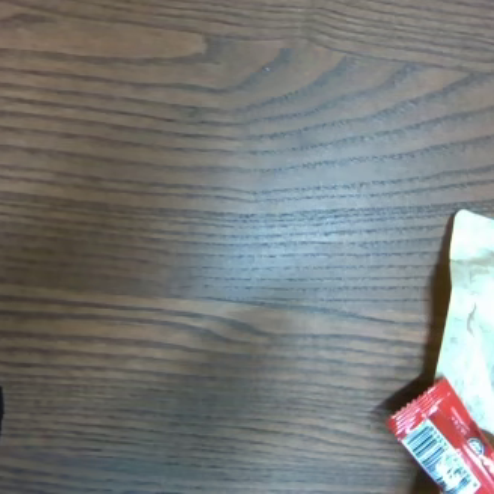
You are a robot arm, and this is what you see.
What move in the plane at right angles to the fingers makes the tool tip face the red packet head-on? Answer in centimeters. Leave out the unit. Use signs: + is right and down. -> (8.1, 10.1)
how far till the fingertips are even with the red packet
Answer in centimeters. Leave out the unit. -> 8.1
